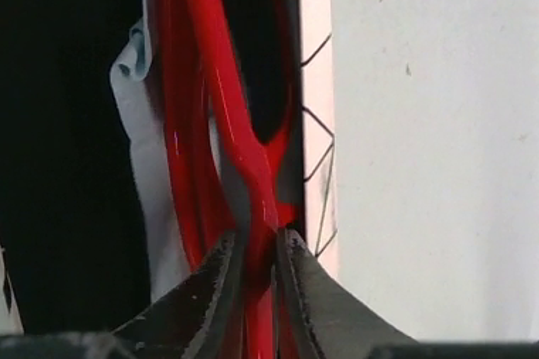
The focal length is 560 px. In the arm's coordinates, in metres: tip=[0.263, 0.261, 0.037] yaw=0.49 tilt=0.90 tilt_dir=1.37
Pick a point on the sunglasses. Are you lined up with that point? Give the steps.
Sunglasses: pixel (190, 63)
Where the gripper would land, going straight down: (260, 244)
Gap right in the picture ≈ -0.021 m
Gap up in the picture ≈ 0.048 m
Picture right, in the arm's axes = (cos(yaw), sin(yaw)) = (cos(0.49), sin(0.49)) = (0.882, 0.471)
Picture up, in the arm's axes = (-sin(yaw), cos(yaw)) = (-0.471, 0.882)
Move = gap right × picture right + gap up × picture up = -0.021 × (0.882, 0.471) + 0.048 × (-0.471, 0.882) = (-0.041, 0.032) m
Goal = tip + move = (0.263, 0.261) + (-0.041, 0.032) = (0.222, 0.293) m
Distance to move = √((-0.041)² + 0.032²) = 0.052 m
Lined up (within 0.02 m)? 0.052 ≥ 0.02, so no
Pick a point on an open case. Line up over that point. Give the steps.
Open case: pixel (312, 7)
Where the gripper would land, going straight down: (260, 244)
Gap right in the picture ≈ 0.012 m
Gap up in the picture ≈ 0.061 m
Picture right, in the arm's axes = (cos(yaw), sin(yaw)) = (cos(0.49), sin(0.49)) = (0.882, 0.471)
Picture up, in the arm's axes = (-sin(yaw), cos(yaw)) = (-0.471, 0.882)
Move = gap right × picture right + gap up × picture up = 0.012 × (0.882, 0.471) + 0.061 × (-0.471, 0.882) = (-0.018, 0.059) m
Goal = tip + move = (0.263, 0.261) + (-0.018, 0.059) = (0.245, 0.320) m
Distance to move = √((-0.018)² + 0.059²) = 0.062 m
Lined up to begin with (within 0.02 m)? 0.062 ≥ 0.02, so no
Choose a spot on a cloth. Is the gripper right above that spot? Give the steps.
Cloth: pixel (132, 105)
Where the gripper would land, going straight down: (260, 244)
Gap right in the picture ≈ -0.029 m
Gap up in the picture ≈ 0.038 m
Picture right, in the arm's axes = (cos(yaw), sin(yaw)) = (cos(0.49), sin(0.49)) = (0.882, 0.471)
Picture up, in the arm's axes = (-sin(yaw), cos(yaw)) = (-0.471, 0.882)
Move = gap right × picture right + gap up × picture up = -0.029 × (0.882, 0.471) + 0.038 × (-0.471, 0.882) = (-0.043, 0.020) m
Goal = tip + move = (0.263, 0.261) + (-0.043, 0.020) = (0.220, 0.281) m
Distance to move = √((-0.043)² + 0.020²) = 0.047 m
Lined up (within 0.02 m)? 0.047 ≥ 0.02, so no
